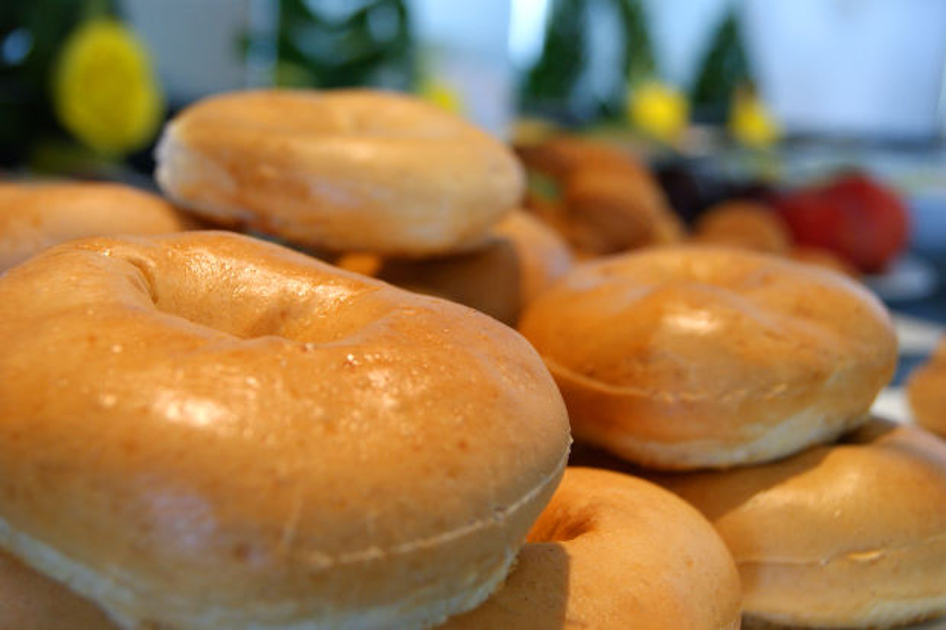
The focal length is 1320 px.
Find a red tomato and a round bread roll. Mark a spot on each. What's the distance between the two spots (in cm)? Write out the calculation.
Red tomato: pixel (850, 220), depth ≈ 74.4 cm
Round bread roll: pixel (710, 356), depth ≈ 38.6 cm
Offset across the image ≈ 15.8 cm
Depth offset = 74.4 - 38.6 = 35.8 cm
Distance = √(offset across the image² + depth offset²) = √(15.8² + 35.8²) = 39.1 cm
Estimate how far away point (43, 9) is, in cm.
69.1
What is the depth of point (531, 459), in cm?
33.7
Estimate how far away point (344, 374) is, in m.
0.335
